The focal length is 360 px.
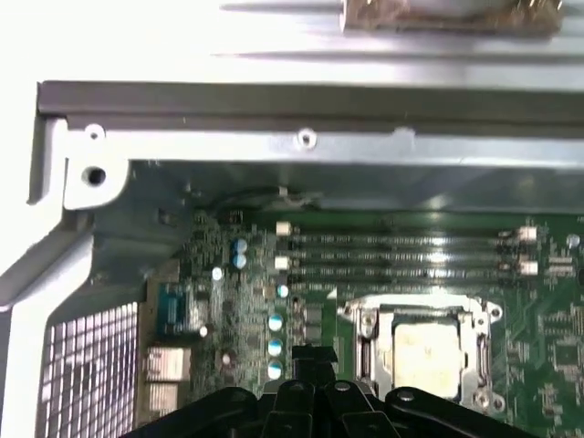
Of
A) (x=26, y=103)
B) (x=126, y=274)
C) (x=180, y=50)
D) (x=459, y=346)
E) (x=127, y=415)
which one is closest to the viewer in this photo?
(x=26, y=103)

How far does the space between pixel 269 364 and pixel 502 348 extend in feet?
0.49

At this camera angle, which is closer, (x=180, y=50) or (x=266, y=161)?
(x=266, y=161)

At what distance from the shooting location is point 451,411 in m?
0.10

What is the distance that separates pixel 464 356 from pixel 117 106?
9.03 inches

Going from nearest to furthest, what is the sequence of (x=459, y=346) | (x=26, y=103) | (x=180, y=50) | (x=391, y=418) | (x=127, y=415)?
(x=26, y=103) < (x=391, y=418) < (x=127, y=415) < (x=459, y=346) < (x=180, y=50)

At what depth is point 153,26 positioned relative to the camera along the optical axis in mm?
261

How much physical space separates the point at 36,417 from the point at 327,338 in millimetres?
164

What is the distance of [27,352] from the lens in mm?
94

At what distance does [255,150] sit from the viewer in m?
0.09

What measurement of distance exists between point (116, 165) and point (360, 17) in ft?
0.80

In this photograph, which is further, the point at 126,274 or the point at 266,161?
the point at 126,274

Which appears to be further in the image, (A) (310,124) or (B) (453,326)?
(B) (453,326)

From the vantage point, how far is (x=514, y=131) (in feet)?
0.28

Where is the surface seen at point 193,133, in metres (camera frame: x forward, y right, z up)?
(0.086, -0.023, 0.021)

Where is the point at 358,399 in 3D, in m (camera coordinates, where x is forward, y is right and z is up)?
(0.107, 0.020, -0.052)

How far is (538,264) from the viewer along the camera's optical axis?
233 mm

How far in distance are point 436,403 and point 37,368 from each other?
0.11 metres

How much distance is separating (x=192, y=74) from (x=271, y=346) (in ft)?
0.64

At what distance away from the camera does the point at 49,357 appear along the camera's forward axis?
9.9 cm

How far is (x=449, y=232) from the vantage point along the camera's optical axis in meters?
0.23

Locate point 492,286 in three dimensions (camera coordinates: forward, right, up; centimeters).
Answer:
(23.1, 12.9, -4.1)

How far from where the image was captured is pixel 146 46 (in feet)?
0.85
